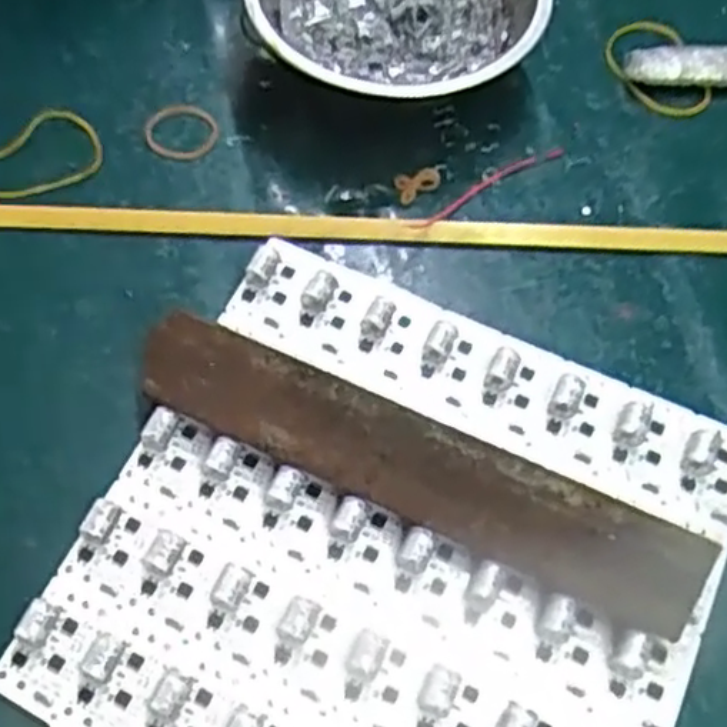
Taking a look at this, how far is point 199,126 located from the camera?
399 millimetres

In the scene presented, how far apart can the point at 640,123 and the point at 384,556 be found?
0.236 meters

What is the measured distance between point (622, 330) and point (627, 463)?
57mm

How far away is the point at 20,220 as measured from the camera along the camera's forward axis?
1.212ft

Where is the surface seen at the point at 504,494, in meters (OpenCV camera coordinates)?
(0.047, 0.044, 0.303)

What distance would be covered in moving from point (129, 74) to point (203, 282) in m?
0.122

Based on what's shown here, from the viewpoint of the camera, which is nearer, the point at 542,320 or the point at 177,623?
the point at 177,623

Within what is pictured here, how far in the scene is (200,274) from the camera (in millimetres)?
365

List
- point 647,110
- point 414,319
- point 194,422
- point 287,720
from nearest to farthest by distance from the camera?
point 287,720, point 194,422, point 414,319, point 647,110

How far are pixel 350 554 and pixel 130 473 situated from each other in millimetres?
85

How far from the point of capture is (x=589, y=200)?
15.63 inches

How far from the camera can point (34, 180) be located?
15.05 inches

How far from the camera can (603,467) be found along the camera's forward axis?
336mm

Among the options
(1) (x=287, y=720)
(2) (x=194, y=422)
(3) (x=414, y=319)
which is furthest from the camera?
(3) (x=414, y=319)

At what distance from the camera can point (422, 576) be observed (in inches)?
12.14

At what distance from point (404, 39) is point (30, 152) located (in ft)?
0.575

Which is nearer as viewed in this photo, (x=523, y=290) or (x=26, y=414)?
(x=26, y=414)

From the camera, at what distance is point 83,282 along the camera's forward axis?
1.185ft

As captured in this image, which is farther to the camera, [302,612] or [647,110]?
[647,110]

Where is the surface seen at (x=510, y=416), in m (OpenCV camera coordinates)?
(0.054, 0.020, 0.343)

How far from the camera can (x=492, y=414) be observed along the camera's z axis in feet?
1.124

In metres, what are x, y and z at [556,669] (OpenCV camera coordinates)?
(0.063, 0.101, 0.297)

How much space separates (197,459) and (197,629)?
6.2cm
